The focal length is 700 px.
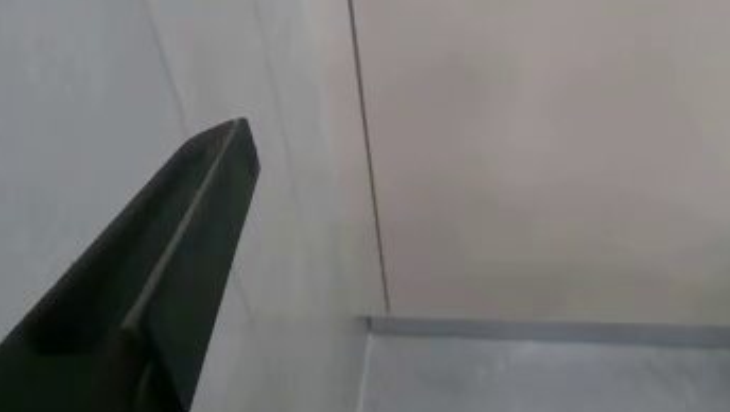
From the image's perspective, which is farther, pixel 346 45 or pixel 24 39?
pixel 346 45

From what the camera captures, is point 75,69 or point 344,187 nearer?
point 75,69

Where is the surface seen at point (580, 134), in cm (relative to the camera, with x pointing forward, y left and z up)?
(56.2, -18.3, 6.0)

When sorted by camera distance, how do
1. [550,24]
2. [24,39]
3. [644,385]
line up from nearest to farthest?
1. [24,39]
2. [550,24]
3. [644,385]

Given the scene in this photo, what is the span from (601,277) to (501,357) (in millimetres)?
177

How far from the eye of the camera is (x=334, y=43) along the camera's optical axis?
0.54 meters

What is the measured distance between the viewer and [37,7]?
209 millimetres

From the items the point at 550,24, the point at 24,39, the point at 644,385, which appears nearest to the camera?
the point at 24,39

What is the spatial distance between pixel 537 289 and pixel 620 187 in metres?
0.16

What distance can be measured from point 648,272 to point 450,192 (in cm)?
22.5

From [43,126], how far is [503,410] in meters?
0.65

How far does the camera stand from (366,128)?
58.9 centimetres

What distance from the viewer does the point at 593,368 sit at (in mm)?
782

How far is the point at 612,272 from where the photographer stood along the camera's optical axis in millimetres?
678

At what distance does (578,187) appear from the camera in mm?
605

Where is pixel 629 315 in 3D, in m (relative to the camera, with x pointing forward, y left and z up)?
(0.718, -0.286, -0.119)

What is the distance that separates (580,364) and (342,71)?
0.46m

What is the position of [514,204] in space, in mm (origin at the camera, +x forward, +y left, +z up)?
(632, -141, 1)

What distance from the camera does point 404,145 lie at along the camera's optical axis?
0.60m

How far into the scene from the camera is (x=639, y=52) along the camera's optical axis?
1.636 ft

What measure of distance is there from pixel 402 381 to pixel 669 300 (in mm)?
312

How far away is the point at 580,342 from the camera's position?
806 mm

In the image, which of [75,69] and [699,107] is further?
[699,107]
